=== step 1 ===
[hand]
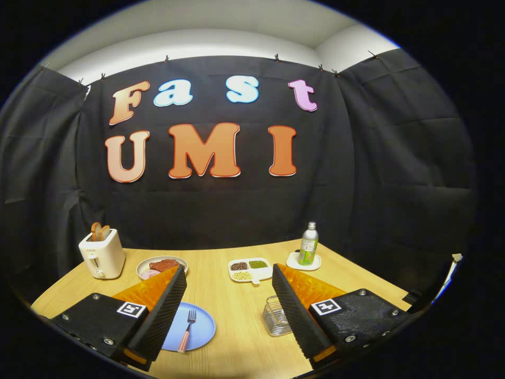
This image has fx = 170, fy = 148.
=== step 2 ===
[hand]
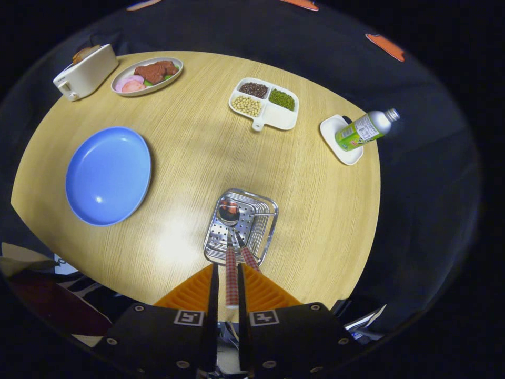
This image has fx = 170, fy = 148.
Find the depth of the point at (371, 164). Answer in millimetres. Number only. 410
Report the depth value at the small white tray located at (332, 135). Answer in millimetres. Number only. 379
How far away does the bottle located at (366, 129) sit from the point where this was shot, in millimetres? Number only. 274
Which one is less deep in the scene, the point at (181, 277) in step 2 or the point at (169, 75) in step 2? point at (181, 277) in step 2
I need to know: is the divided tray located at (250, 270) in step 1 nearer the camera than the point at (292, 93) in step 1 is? Yep.
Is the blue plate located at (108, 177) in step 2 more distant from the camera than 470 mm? Nope.
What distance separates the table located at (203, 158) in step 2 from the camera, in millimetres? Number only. 299
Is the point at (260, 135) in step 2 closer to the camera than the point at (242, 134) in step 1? Yep.
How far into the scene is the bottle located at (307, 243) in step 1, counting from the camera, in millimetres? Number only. 546
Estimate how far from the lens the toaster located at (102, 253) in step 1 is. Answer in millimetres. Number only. 352
